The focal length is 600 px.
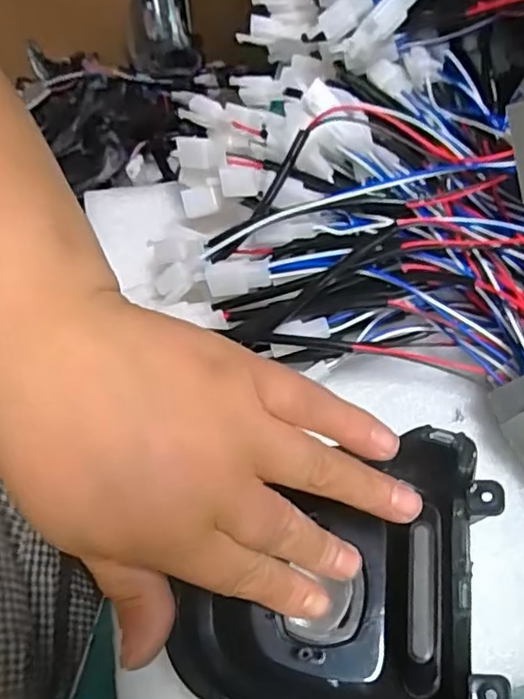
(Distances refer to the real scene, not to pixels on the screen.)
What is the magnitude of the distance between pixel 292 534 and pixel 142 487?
61 mm

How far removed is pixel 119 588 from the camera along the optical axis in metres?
0.21

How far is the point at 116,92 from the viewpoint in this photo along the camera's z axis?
2.889 ft

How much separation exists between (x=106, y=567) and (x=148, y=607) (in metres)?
0.02

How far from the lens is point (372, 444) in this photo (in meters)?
0.21

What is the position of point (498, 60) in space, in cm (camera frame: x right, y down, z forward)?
(15.9, -18.0, 42.9)

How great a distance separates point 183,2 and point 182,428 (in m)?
0.92

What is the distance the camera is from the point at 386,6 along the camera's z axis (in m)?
0.36

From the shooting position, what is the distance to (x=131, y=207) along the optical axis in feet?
1.28

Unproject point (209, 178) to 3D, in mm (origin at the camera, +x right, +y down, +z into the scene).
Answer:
(-23, -80, 347)

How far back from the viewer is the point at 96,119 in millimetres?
864

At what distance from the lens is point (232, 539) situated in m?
0.20

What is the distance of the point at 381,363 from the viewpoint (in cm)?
32.1

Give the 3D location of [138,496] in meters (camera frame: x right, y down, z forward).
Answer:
(-0.037, 0.047, 0.187)

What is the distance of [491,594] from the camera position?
0.25 meters

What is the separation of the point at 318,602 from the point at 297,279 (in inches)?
6.02
